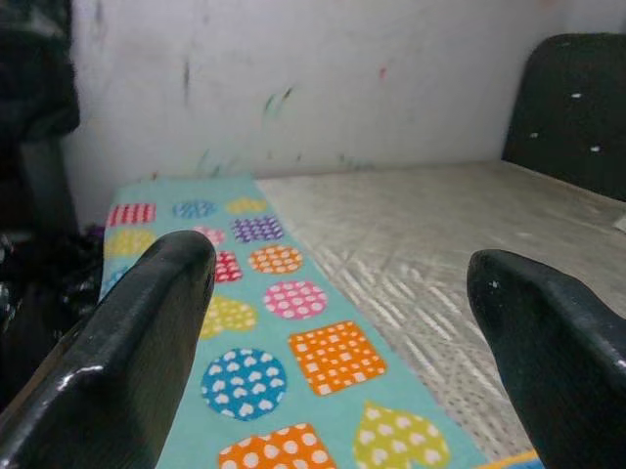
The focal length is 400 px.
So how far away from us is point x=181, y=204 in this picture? 113.6 centimeters
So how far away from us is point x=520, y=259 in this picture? 8.7 centimeters
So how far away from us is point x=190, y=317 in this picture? 8.4 centimeters
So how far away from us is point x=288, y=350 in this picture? 64.4 centimeters
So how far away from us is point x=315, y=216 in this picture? 113.5 centimeters
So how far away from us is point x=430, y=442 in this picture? 50.8 centimeters
